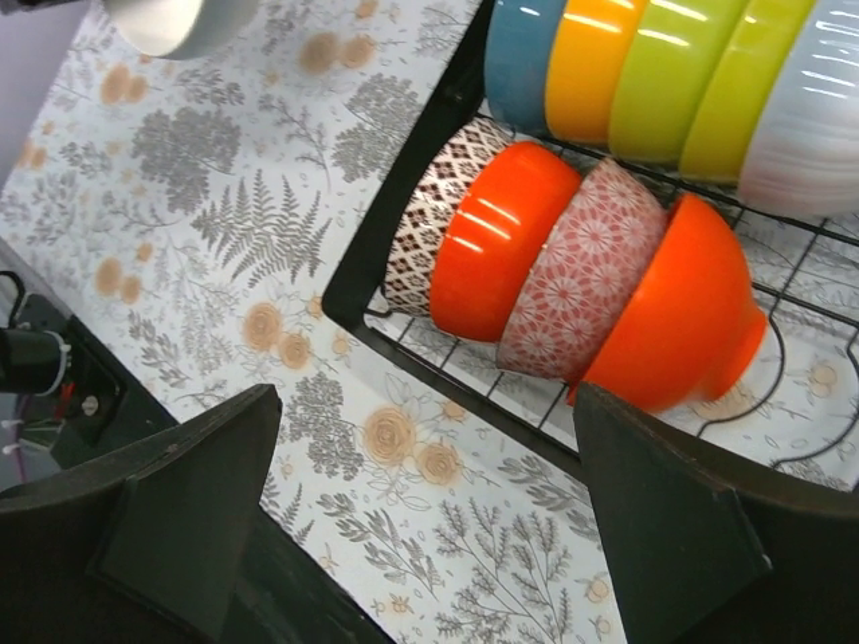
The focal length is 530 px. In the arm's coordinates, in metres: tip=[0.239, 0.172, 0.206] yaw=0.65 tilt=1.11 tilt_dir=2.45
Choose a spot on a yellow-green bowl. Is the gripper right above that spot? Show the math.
Yellow-green bowl: pixel (681, 39)
Spot straight below the gripper: (554, 413)
Offset right in the picture ≈ 0.078 m
Offset up in the picture ≈ 0.148 m
Picture right, in the arm's axes = (cos(yaw), sin(yaw)) = (cos(0.65), sin(0.65)) = (0.796, 0.605)
Picture up, in the arm's axes = (-sin(yaw), cos(yaw)) = (-0.605, 0.796)
Move = offset right × picture right + offset up × picture up = 0.078 × (0.796, 0.605) + 0.148 × (-0.605, 0.796) = (-0.027, 0.165) m
Target = tip + move = (0.239, 0.172) + (-0.027, 0.165) = (0.212, 0.337) m
Distance to move = √((-0.027)² + 0.165²) = 0.167 m
Lined up (within 0.02 m)? 0.167 ≥ 0.02, so no
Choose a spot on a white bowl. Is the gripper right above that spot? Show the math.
White bowl: pixel (800, 168)
Spot straight below the gripper: (554, 413)
Offset right in the picture ≈ 0.116 m
Offset up in the picture ≈ 0.091 m
Picture right, in the arm's axes = (cos(yaw), sin(yaw)) = (cos(0.65), sin(0.65)) = (0.796, 0.605)
Picture up, in the arm's axes = (-sin(yaw), cos(yaw)) = (-0.605, 0.796)
Move = offset right × picture right + offset up × picture up = 0.116 × (0.796, 0.605) + 0.091 × (-0.605, 0.796) = (0.037, 0.143) m
Target = tip + move = (0.239, 0.172) + (0.037, 0.143) = (0.276, 0.315) m
Distance to move = √(0.037² + 0.143²) = 0.148 m
Lined up (within 0.02 m)? 0.148 ≥ 0.02, so no
